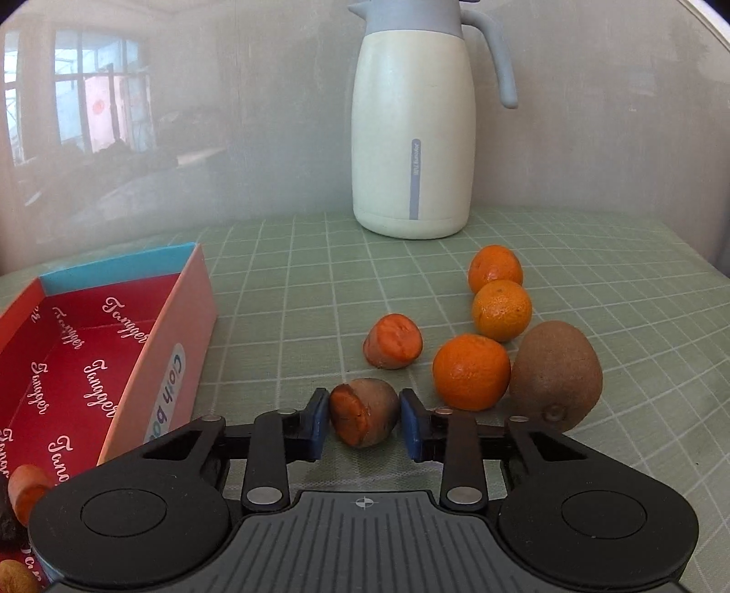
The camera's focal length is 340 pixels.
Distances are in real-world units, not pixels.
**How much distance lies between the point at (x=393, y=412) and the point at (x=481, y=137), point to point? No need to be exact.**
About 403 mm, straight-line.

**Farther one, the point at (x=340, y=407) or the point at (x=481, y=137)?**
The point at (x=481, y=137) sits farther back.

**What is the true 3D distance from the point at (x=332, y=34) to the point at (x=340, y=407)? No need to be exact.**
It's about 408 mm.

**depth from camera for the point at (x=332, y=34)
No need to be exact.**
302 mm or so.

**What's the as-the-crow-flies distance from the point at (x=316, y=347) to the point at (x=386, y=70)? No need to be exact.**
Straight line: 248 mm.

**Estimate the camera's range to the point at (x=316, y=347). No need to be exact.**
About 207 mm from the camera.

